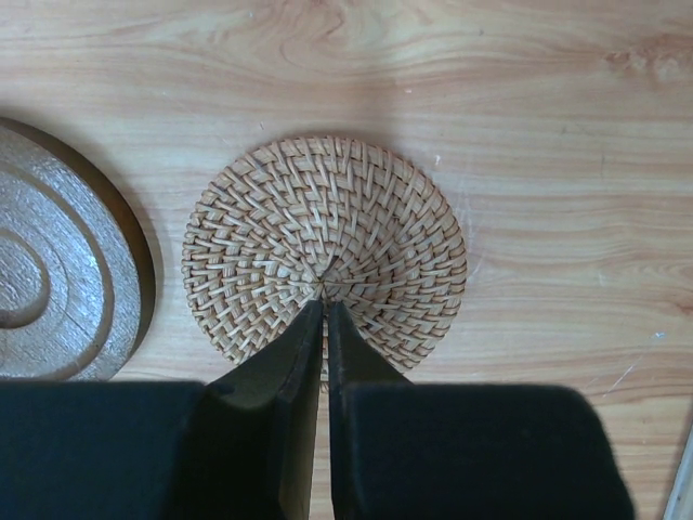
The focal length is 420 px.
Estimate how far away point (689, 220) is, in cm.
14.5
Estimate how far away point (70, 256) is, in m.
0.14
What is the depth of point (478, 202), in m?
0.14
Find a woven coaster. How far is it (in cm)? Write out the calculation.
Position in the image: (330, 219)
Edge pixels: (183, 245), (465, 258)
Apparent size = √((465 - 183)² + (258 - 245)²) = 282 px
True size ≈ 9.8 cm
Distance = focal length × true size / apparent size = 420 × 9.8 / 282 = 14.6 cm
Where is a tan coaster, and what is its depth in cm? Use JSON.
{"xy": [76, 259], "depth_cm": 14.4}
